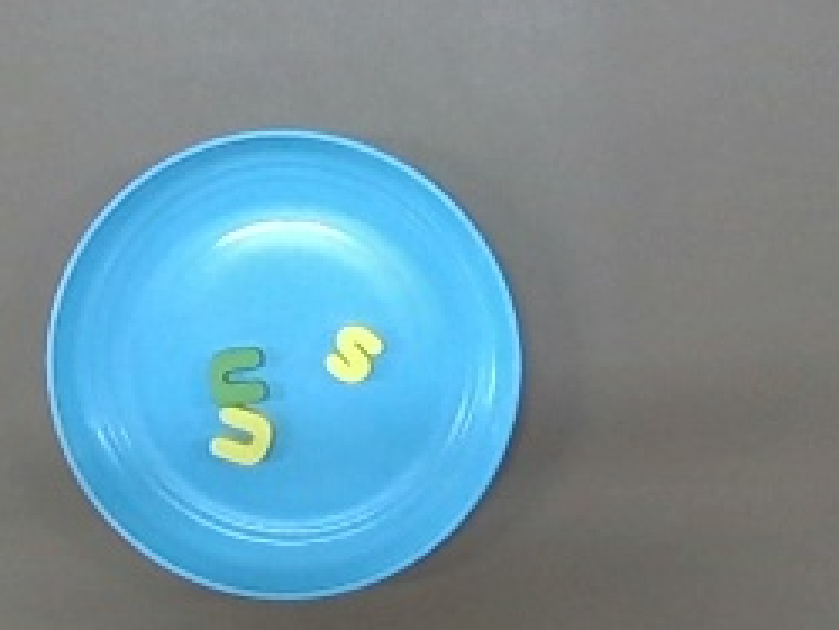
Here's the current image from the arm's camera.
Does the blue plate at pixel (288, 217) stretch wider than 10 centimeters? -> Yep.
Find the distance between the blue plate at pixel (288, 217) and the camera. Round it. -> About 22 inches from the camera.
